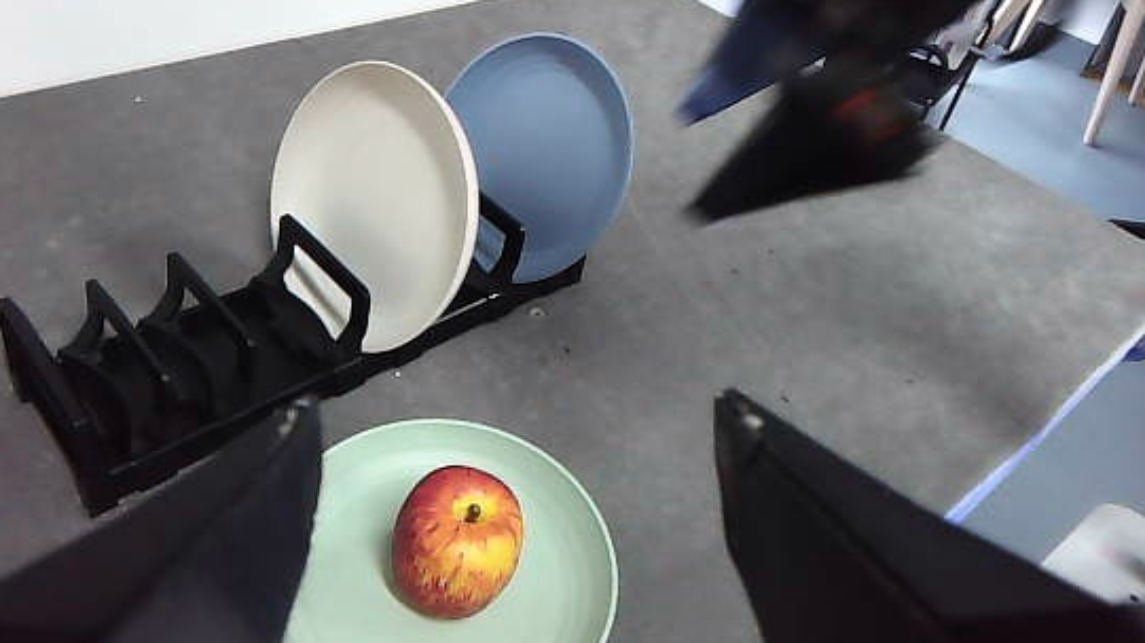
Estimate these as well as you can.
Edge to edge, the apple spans 0.068 metres.
